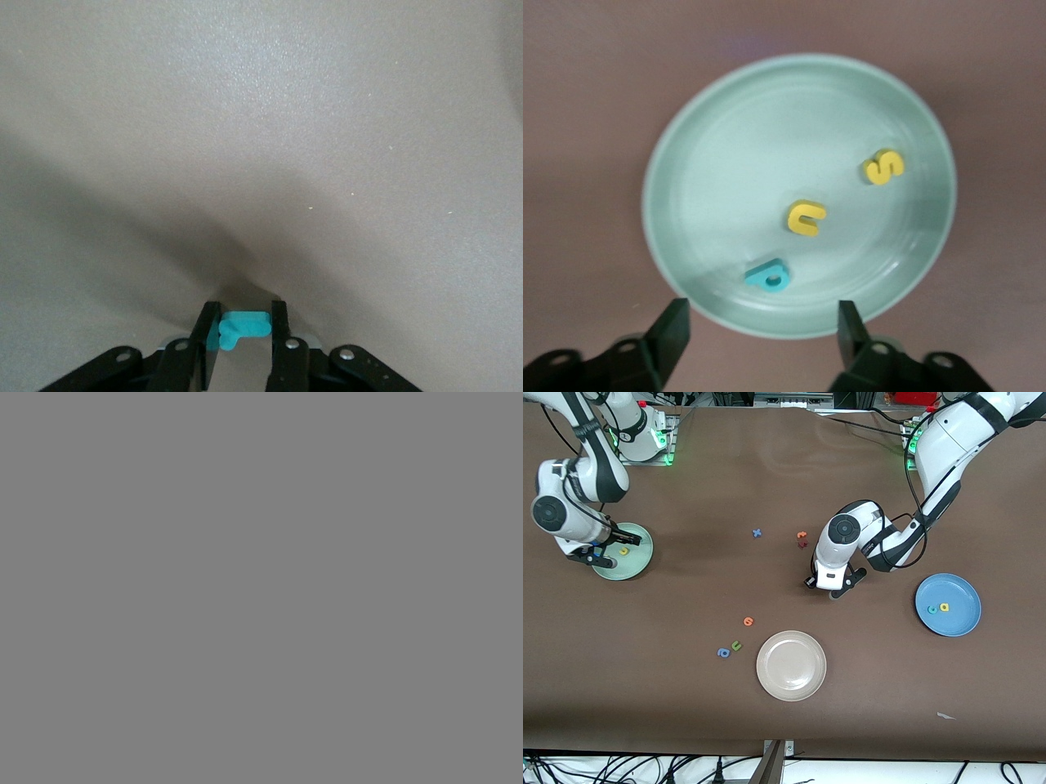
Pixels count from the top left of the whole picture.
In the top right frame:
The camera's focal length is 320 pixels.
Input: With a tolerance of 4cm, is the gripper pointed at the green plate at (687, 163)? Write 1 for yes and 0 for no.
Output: 0
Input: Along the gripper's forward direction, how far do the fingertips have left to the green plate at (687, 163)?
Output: Approx. 0.042m.
